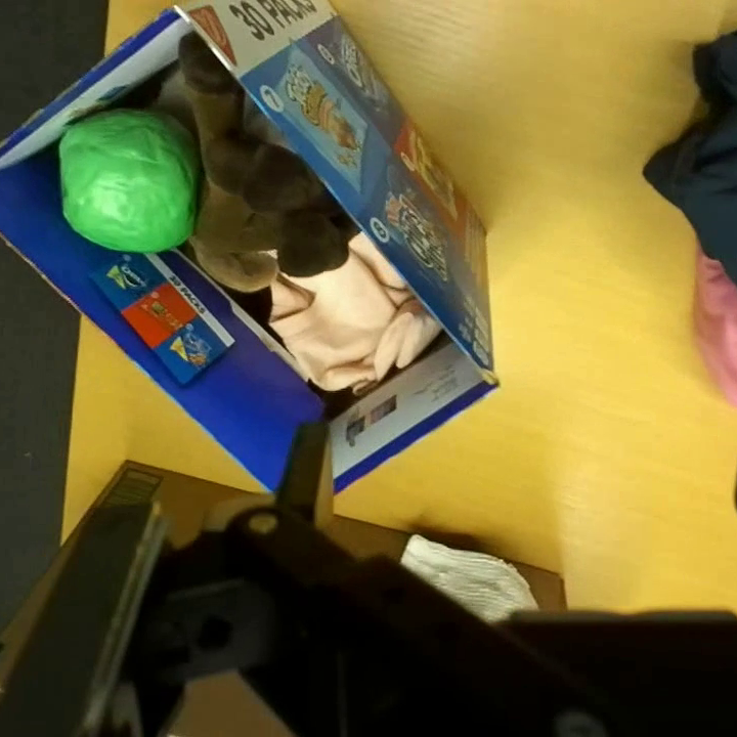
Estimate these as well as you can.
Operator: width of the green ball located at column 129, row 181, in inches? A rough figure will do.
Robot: Approximately 3 inches
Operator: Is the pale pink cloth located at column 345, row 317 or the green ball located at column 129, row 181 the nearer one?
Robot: The green ball
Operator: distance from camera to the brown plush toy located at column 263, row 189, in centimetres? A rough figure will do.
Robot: Approximately 35 centimetres
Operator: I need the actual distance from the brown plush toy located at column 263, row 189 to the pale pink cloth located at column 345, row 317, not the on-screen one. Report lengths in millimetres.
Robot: Approximately 161 millimetres
